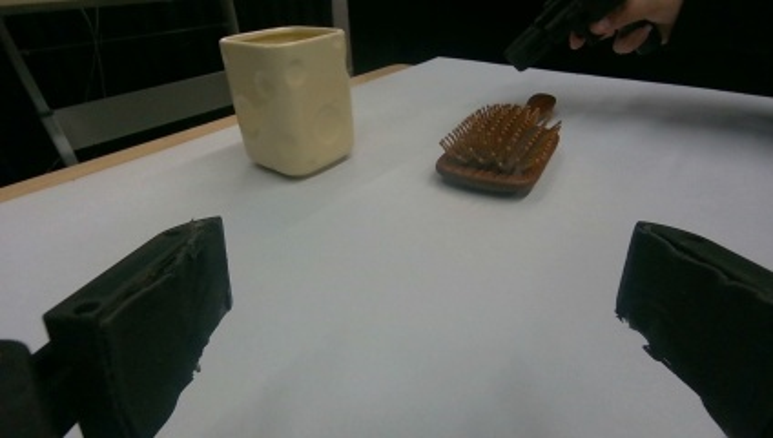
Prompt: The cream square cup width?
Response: 9.8 centimetres

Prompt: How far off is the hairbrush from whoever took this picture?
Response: 31.4 centimetres

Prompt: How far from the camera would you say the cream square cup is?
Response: 29.7 centimetres

